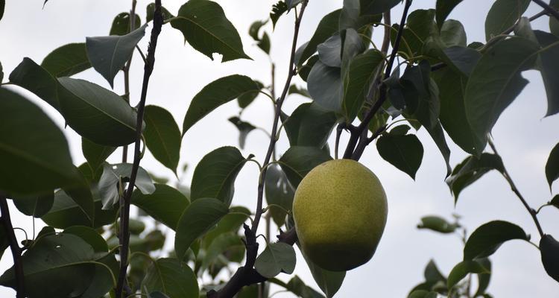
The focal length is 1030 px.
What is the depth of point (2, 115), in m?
0.465
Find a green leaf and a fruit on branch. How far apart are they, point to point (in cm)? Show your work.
Green leaf: pixel (496, 85), depth ~ 67.6 cm
Fruit on branch: pixel (339, 214), depth ~ 71.7 cm
Gap in the image plane ~ 13.4 cm
Depth gap = 71.7 - 67.6 = 4.1 cm
Distance = sqrt(gap in the image plane**2 + depth gap**2) = sqrt(13.4**2 + 4.1**2) = 14.0 cm
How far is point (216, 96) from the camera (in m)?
0.890
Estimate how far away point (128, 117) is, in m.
0.762
